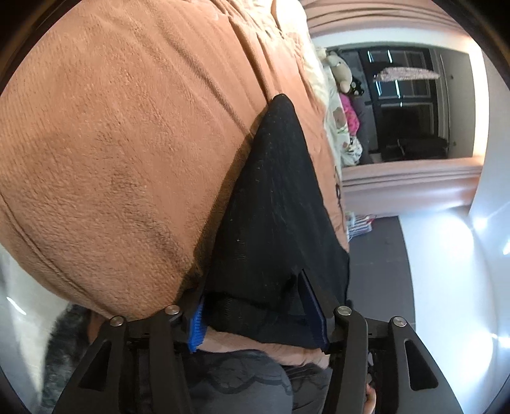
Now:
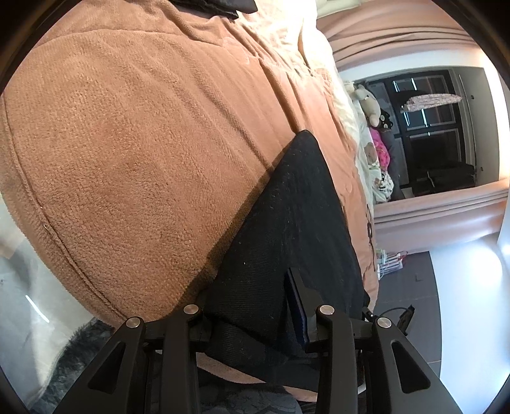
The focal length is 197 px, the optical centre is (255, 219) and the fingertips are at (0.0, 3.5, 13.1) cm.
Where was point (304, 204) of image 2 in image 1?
[286, 172]
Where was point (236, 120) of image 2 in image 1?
[201, 68]
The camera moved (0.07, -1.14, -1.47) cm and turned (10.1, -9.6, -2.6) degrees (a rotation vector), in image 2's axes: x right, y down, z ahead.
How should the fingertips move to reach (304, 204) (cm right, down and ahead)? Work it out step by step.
Same point in image 1: (286, 172)
Lens distortion: too large to triangulate
Depth: about 19.3 cm
Right of the camera = (x - centre x) * depth / focal length = (304 - 255) * 19.3 / 197 = 4.8 cm
Down from the camera = (y - centre y) * depth / focal length = (204 - 219) * 19.3 / 197 = -1.5 cm
Offset = (right, down, depth) - fingertips = (4.8, -1.5, 19.3) - (0.0, 3.5, 13.1) = (4.8, -5.0, 6.2) cm
Would the fingertips close on that exact spot? no
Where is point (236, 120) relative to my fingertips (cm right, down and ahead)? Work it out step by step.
Same point in image 1: (201, 68)
Lens distortion: too large to triangulate
Depth: about 15.5 cm
Right of the camera: about -1.7 cm
Down from the camera: about -8.6 cm
Offset = (right, down, depth) - fingertips = (-1.7, -8.6, 15.5) - (0.0, 3.5, 13.1) = (-1.7, -12.1, 2.4) cm
Would the fingertips close on that exact spot? no
